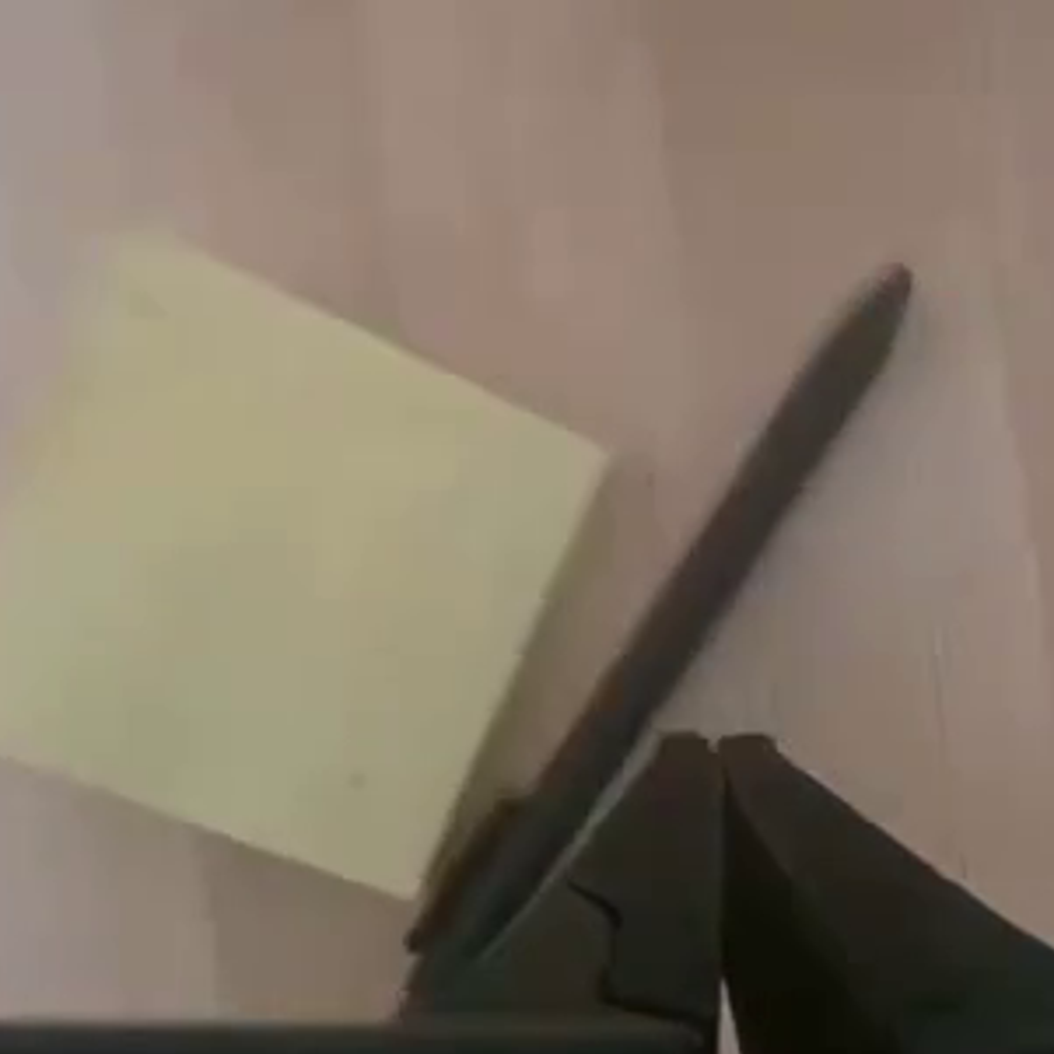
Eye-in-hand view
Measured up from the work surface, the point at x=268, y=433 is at 29 mm.
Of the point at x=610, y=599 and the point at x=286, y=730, the point at x=286, y=730 is higher.
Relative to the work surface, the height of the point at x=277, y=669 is 24 mm.
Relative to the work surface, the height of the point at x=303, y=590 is 24 mm.
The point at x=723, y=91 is 0 mm above the work surface.
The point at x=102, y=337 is 39 mm above the work surface.
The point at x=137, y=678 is 31 mm above the work surface.
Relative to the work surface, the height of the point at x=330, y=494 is 24 mm.
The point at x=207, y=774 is 26 mm above the work surface.
